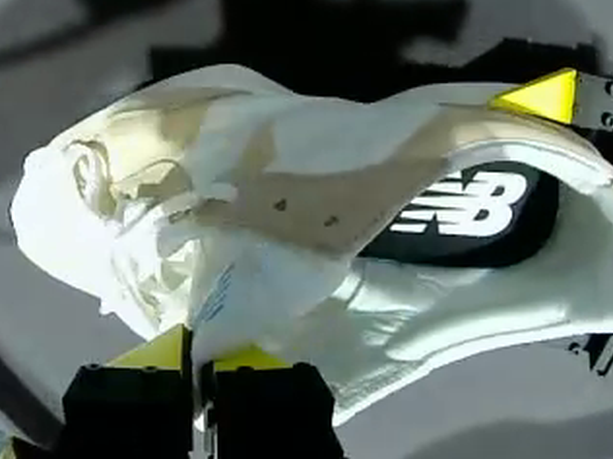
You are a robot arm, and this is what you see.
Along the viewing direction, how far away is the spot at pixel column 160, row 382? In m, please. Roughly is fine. roughly 0.08 m
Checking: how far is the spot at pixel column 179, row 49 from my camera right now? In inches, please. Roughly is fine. roughly 7 in
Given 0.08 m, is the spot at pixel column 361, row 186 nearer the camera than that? no
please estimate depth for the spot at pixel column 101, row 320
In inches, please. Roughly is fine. roughly 10 in
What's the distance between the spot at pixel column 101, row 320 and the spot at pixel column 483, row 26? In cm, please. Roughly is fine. roughly 30 cm
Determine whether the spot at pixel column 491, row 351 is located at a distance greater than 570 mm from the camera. no
